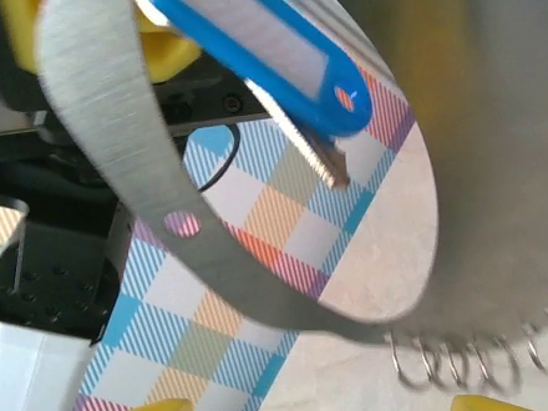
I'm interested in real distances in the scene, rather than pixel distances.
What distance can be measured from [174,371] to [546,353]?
23.28 inches

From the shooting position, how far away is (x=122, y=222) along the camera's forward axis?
0.26m

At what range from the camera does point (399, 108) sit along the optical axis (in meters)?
0.91

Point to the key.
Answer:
(249, 44)

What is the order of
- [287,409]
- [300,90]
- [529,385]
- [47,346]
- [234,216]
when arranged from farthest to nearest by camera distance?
[234,216]
[287,409]
[529,385]
[47,346]
[300,90]

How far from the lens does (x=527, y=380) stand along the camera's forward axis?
0.45 meters

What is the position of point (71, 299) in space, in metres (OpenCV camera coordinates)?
(-0.101, 0.047, 0.250)

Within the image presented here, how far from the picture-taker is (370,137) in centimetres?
89.2

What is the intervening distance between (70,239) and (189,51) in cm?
14.9

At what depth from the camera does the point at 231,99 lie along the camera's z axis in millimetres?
154

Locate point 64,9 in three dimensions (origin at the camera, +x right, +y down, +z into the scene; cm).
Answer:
(-3.8, -3.6, 9.5)

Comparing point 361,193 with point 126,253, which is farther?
point 361,193

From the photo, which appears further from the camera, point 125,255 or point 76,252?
point 125,255

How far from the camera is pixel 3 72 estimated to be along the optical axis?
0.10 m

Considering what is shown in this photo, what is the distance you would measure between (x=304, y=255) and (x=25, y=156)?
75.3cm

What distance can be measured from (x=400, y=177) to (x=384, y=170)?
0.12 metres

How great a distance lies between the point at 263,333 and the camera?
87.6 centimetres

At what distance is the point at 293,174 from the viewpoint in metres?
0.85
